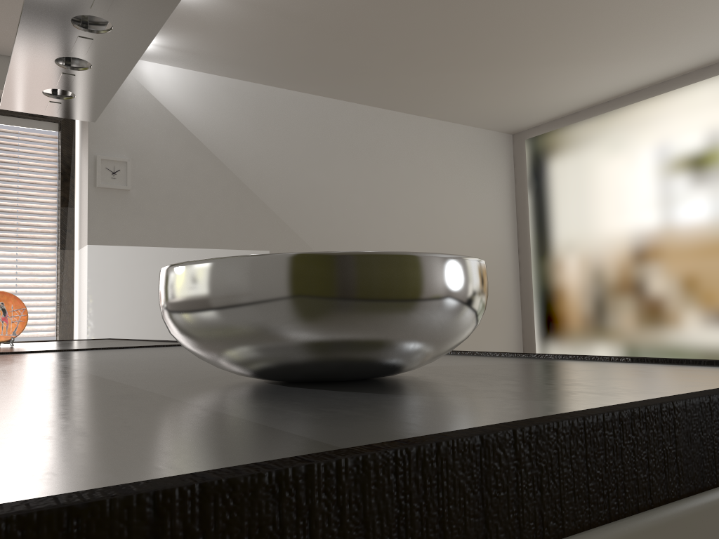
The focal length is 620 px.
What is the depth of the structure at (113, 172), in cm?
352.0
